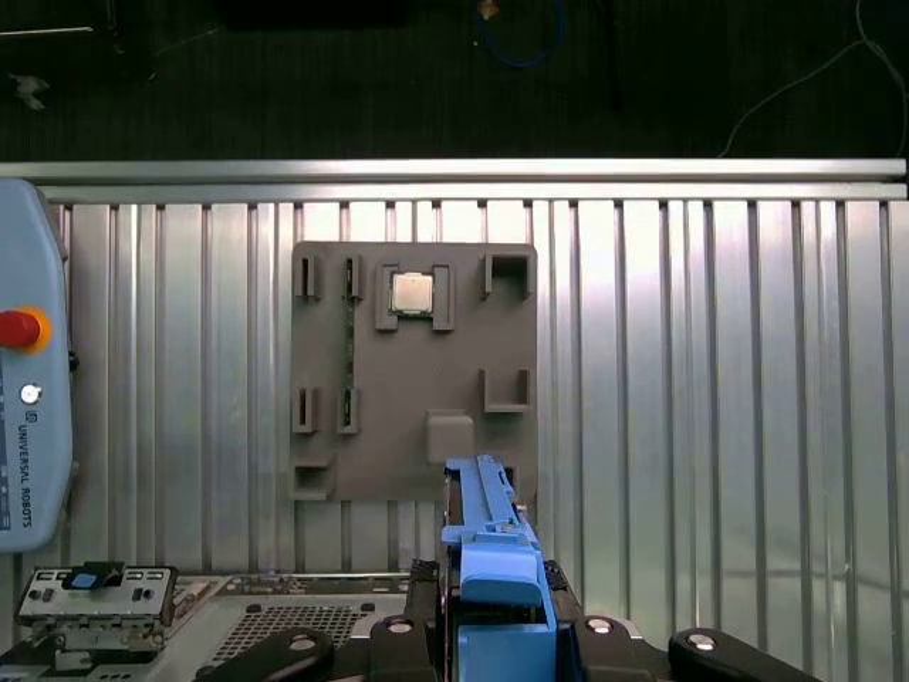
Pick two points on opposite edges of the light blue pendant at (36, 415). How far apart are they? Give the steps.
Physical size ≈ 28.1 cm
Opposite edges: (36, 189), (36, 549)
Apparent size = 549 − 189 = 360 px
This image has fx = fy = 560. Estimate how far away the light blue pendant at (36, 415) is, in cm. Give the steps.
Depth = focal length × physical size / apparent size = 560 × 28.1 / 360 = 43.7 cm
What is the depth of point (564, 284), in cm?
48.4
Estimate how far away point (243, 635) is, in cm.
35.8
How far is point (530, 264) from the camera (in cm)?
45.7
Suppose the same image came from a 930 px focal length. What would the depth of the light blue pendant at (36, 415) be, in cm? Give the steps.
Depth = focal length × physical size / apparent size = 930 × 28.1 / 360 = 72.6 cm
